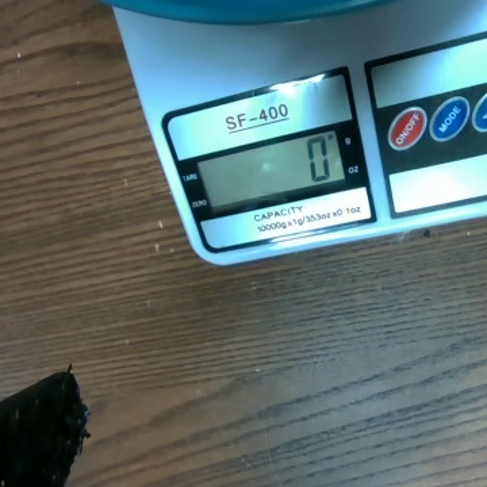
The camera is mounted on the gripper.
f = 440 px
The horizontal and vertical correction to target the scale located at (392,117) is 33 mm right and 45 mm up.
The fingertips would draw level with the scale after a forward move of 84 mm.
